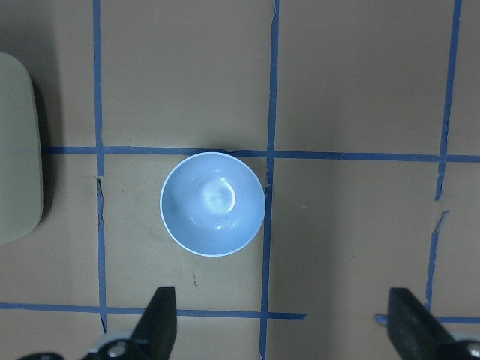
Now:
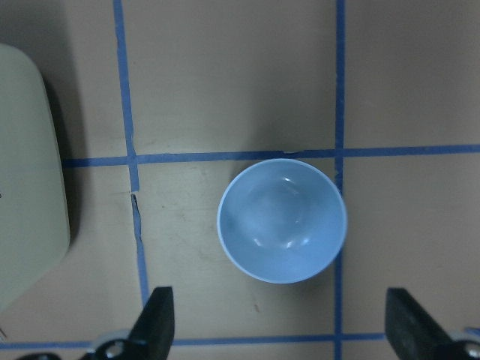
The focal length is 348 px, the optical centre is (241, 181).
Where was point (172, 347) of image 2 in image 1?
[122, 315]
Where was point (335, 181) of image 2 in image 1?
[266, 177]
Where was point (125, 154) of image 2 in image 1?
[94, 145]
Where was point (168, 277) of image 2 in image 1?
[122, 252]
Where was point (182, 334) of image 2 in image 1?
[128, 304]
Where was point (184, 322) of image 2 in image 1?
[133, 293]
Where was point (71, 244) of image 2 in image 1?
[43, 217]
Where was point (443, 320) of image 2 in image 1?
[355, 305]
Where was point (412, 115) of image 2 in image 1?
[327, 128]
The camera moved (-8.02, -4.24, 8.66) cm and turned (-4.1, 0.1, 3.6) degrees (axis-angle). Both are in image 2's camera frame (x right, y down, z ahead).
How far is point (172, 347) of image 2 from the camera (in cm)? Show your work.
Match in image 1: (122, 315)
Lens distortion: small
Without the rotation = (122, 315) rotated by (4.1, -0.1, -3.6) degrees = (132, 294)
Shift in y = 294 − 347 = -53 px
Pixels from centre = 294 − 181 = 113 px
Depth = (focal length × move down − pixels from centre × move ahead) ÷ shift = (348 × (-4.24) − 113 × 8.66) ÷ (-53) = (-1475.52 − 978.58) ÷ (-53) = -2454.1 ÷ (-53) = 46.3 cm
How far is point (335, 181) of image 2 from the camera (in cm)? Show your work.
Match in image 1: (266, 177)
Lens distortion: small
Without the rotation = (266, 177) rotated by (4.1, -0.1, -3.6) degrees = (264, 150)
Shift in x = 264 − 335 = -71 px
Pixels from centre = 264 − 241 = 23 px
Depth = (focal length × move right − pixels from centre × move ahead) ÷ shift = (348 × (-8.02) − 23 × 8.66) ÷ (-71) = (-2790.96 − 199.18) ÷ (-71) = -2990.14 ÷ (-71) = 42.1 cm
